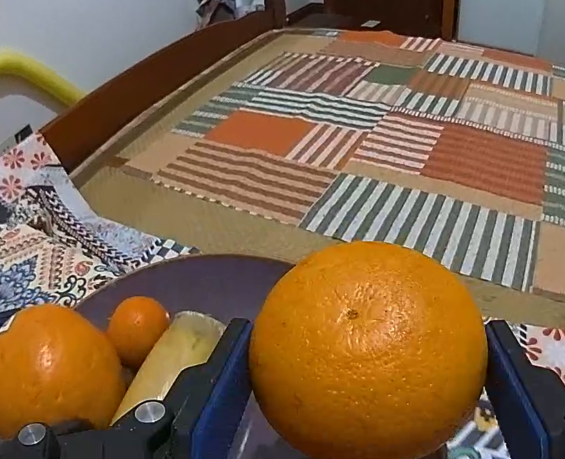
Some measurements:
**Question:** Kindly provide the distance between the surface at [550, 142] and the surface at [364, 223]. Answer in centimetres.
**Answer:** 38.6

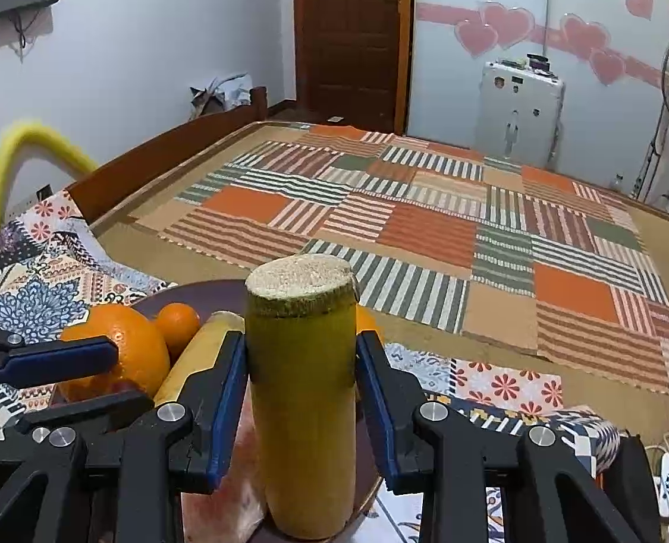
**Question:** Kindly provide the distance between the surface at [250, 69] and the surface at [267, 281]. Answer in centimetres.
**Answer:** 243.5

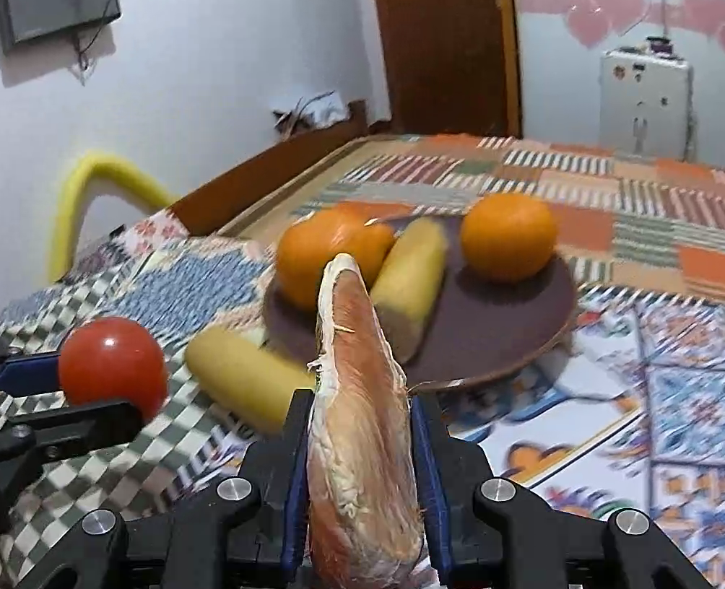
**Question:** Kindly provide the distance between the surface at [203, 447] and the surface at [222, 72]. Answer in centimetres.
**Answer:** 177.9

